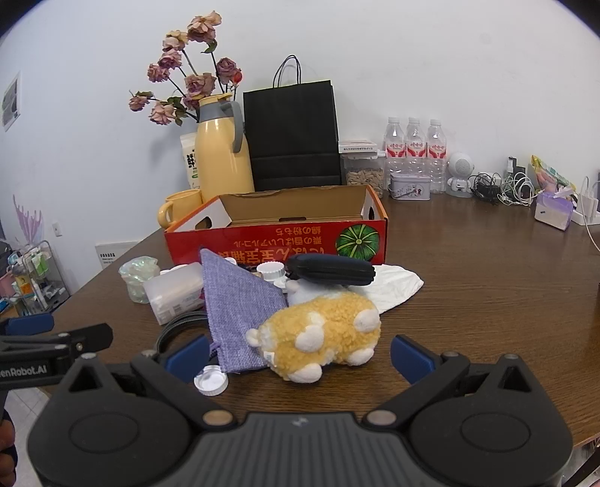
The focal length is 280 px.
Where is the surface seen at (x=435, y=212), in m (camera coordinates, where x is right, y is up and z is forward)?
(0.312, 0.134, 0.581)

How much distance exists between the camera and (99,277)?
1.488 feet

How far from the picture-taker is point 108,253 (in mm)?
1162

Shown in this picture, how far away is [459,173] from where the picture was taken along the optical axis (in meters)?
0.683

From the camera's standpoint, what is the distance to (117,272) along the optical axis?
0.461 m

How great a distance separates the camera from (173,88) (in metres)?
0.755

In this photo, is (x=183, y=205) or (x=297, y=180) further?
(x=297, y=180)

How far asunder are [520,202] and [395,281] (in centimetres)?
65.8

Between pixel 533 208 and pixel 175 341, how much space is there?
0.913 metres

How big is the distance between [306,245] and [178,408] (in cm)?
32.8

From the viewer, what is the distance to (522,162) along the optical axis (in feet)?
2.137

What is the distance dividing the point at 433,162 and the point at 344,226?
53.3 centimetres

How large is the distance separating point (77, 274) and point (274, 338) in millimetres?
1757

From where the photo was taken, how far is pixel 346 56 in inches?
25.00

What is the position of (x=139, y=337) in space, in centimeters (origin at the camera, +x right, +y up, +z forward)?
(-19.4, -8.1, 28.9)

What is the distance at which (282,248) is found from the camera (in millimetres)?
382

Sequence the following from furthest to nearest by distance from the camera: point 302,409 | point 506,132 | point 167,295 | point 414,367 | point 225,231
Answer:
1. point 506,132
2. point 225,231
3. point 167,295
4. point 302,409
5. point 414,367

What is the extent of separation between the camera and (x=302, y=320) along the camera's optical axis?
0.643 feet

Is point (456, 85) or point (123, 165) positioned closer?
point (456, 85)

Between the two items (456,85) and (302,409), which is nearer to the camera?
(302,409)

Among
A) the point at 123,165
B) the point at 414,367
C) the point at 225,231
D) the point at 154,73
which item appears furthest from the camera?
the point at 123,165

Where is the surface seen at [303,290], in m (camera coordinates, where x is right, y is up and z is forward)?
(0.002, -0.019, 0.270)

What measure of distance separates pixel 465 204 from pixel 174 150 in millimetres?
965
